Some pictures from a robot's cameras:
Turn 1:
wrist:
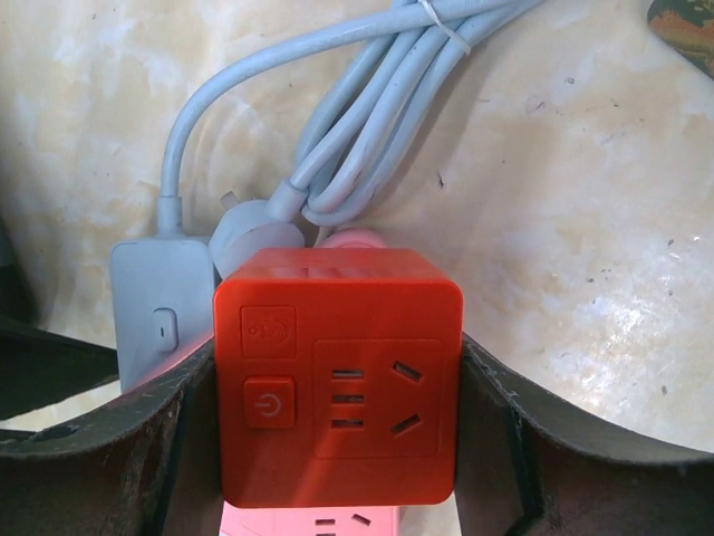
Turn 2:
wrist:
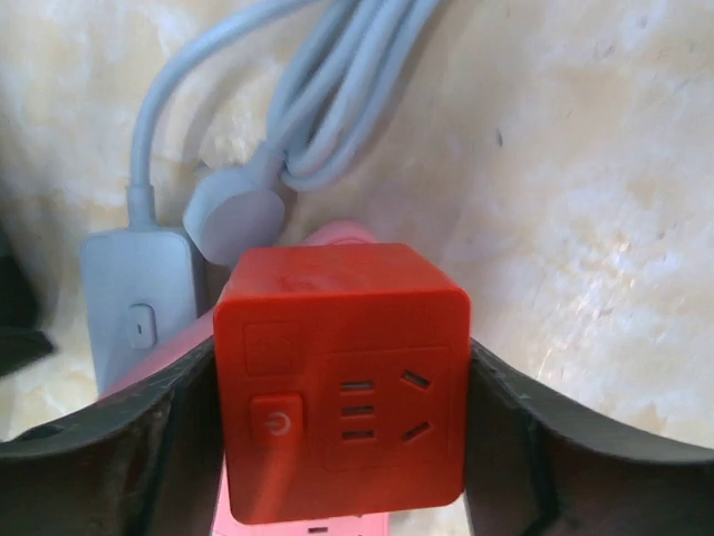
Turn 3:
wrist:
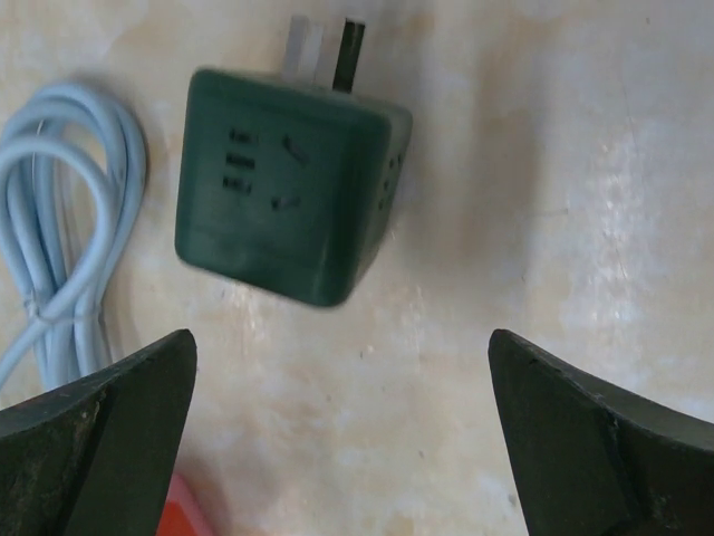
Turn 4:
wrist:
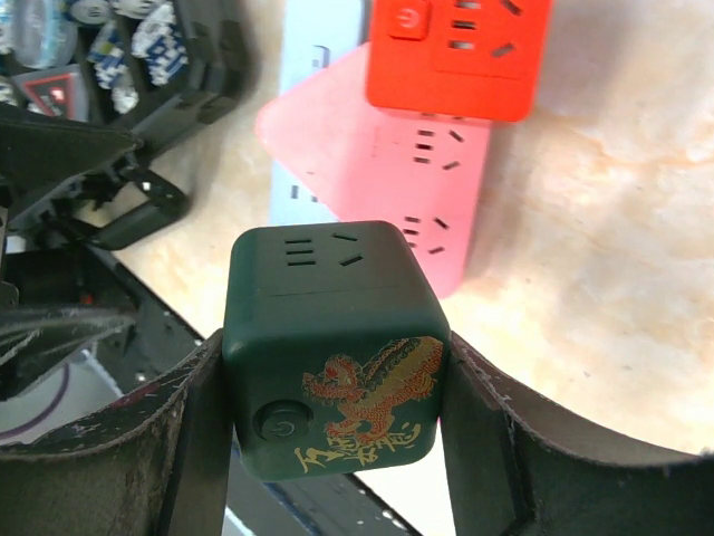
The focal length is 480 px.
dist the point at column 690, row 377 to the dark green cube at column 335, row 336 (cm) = 19.3
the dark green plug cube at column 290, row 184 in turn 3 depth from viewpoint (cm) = 12.8
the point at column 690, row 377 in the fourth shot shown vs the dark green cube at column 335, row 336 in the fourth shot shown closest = dark green cube at column 335, row 336 in the fourth shot shown
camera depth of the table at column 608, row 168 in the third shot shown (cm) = 16.0
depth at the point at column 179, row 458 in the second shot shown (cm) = 9.4
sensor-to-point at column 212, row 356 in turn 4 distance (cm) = 11.5
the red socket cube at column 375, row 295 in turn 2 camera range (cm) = 10.3
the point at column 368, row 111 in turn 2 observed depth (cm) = 18.4
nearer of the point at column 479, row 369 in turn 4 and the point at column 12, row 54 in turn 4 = point at column 479, row 369 in turn 4
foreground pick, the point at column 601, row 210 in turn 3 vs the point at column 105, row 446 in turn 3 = point at column 105, row 446 in turn 3
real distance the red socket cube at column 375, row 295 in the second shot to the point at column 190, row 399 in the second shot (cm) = 4.4
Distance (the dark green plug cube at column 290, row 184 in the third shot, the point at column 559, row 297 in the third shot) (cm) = 11.0
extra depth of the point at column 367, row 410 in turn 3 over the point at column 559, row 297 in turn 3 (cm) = 3.7
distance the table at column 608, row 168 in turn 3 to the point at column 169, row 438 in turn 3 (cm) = 15.7
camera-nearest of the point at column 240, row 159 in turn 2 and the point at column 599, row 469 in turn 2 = point at column 599, row 469 in turn 2
